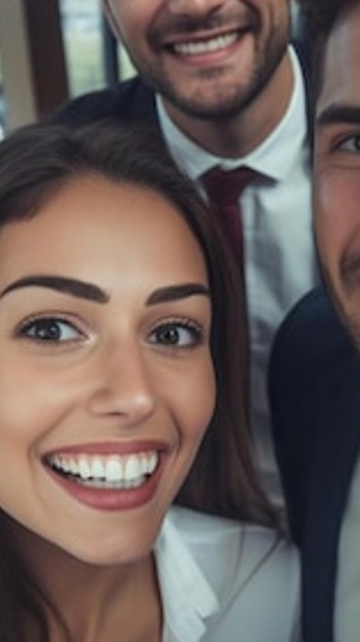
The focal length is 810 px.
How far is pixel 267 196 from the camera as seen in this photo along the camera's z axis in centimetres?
209

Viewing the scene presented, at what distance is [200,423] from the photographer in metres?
1.11

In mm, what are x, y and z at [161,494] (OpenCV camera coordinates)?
(-24, 233, 1088)

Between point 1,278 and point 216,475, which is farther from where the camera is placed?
point 216,475

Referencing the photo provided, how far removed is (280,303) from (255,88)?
548mm

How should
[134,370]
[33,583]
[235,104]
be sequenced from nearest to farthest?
[134,370]
[33,583]
[235,104]

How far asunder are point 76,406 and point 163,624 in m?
0.44

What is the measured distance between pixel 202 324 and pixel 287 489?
1.77 feet

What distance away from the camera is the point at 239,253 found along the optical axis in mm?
1989

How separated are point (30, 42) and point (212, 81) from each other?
4.99 meters

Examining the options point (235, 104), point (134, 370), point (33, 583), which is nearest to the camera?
point (134, 370)

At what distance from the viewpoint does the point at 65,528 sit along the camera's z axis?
41.3 inches

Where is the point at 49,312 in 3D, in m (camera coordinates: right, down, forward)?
(-0.17, -0.01, 1.06)

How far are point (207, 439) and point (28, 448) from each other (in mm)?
394

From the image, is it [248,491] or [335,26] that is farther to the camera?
[248,491]

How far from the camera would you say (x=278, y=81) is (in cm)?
211

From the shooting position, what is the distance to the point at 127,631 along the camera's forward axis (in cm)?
127

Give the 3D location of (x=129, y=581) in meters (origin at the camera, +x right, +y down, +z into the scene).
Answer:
(-0.08, 0.41, 1.27)

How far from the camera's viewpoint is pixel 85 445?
104 cm

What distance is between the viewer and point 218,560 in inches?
50.0

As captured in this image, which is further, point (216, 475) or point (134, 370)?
point (216, 475)

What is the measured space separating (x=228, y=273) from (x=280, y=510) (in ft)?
1.97

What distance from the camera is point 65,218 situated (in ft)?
3.60
